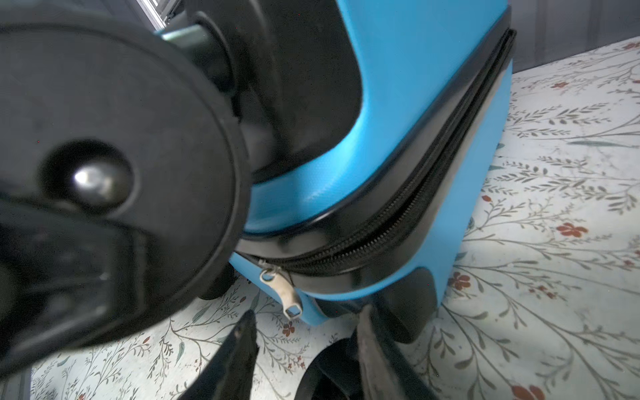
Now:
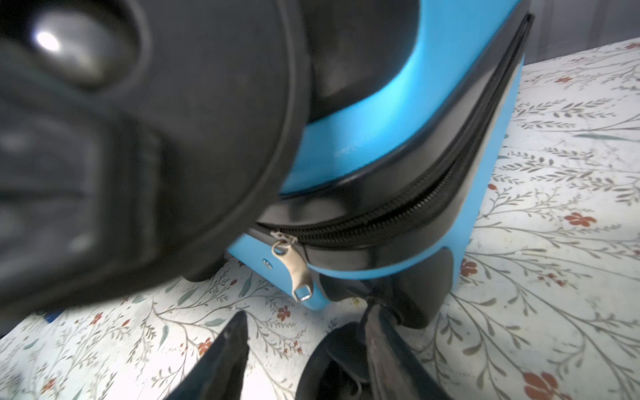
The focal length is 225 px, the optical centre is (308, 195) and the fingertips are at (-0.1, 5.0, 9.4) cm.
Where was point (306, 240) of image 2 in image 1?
[289, 268]
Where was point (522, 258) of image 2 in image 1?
[514, 270]
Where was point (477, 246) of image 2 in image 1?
[471, 259]
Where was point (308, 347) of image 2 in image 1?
[309, 362]
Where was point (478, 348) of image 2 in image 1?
[470, 361]
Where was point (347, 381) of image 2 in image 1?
[338, 395]
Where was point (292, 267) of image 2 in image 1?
[281, 290]
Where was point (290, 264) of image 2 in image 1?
[278, 288]
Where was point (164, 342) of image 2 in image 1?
[181, 358]
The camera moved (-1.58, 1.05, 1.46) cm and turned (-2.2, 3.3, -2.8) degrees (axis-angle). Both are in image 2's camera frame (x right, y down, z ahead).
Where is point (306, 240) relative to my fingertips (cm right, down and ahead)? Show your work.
Match in image 1: (289, 268)
Lens distortion: small
With the camera's turn undone = (289, 268) rotated by (2.2, -3.3, 2.8) degrees = (273, 258)
Disparity in x = 273 - 306 = -33 px
Pixels from centre = 273 - 308 = -35 px
Depth = (focal length * move right - pixels from centre * move ahead) / disparity = (225 * (-1.58) - (-35) * 1.46) / (-33) = (-355.5 - (-51.1)) / (-33) = -304.4 / (-33) = 9.2 cm
Right of the camera = (x - centre x) * depth / focal length = (306 - 308) * 9.2 / 225 = -0.1 cm
Down from the camera = (y - centre y) * depth / focal length = (240 - 195) * 9.2 / 225 = 1.8 cm
From the fingertips = (right, down, depth) - fingertips = (-0.1, 1.8, 9.2) - (-0.1, 5.0, 9.4) = (0.0, -3.2, -0.2) cm
Between the fingers? no
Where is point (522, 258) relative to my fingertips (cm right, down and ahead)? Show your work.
Match in image 1: (514, 270)
Lens distortion: small
With the camera's turn undone = (514, 270) rotated by (2.2, -3.3, 2.8) degrees = (486, 266)
Disparity in x = 486 - 522 = -36 px
Pixels from centre = 486 - 308 = 178 px
Depth = (focal length * move right - pixels from centre * move ahead) / disparity = (225 * (-1.58) - 178 * 1.46) / (-36) = (-355.5 - 259.88) / (-36) = -615.38 / (-36) = 17.1 cm
Right of the camera ≈ 16.4 cm
Down from the camera ≈ 4.5 cm
From the fingertips = (right, down, depth) - fingertips = (16.4, 4.5, 17.1) - (-0.1, 5.0, 9.4) = (16.5, -0.5, 7.7) cm
Between the fingers? no
